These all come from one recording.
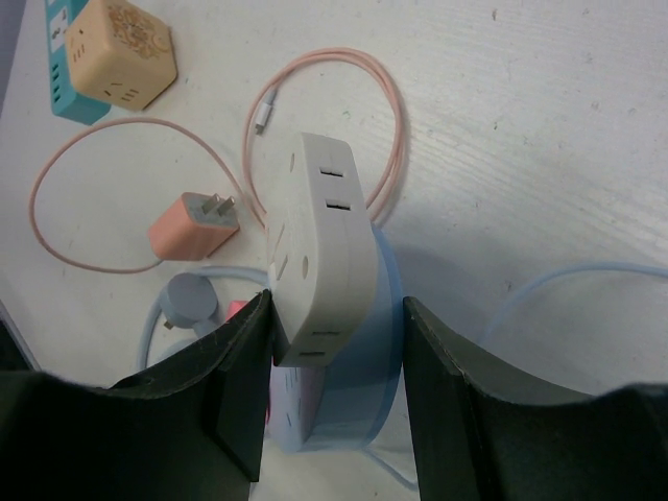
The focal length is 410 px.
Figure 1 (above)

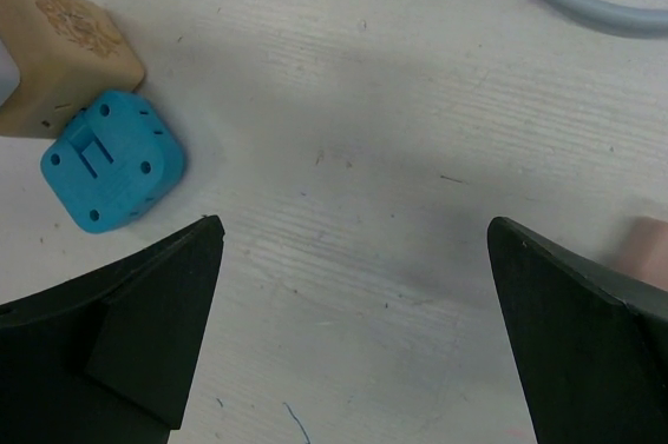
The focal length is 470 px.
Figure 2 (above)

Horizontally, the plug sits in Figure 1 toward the left.
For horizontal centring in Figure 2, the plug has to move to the right.
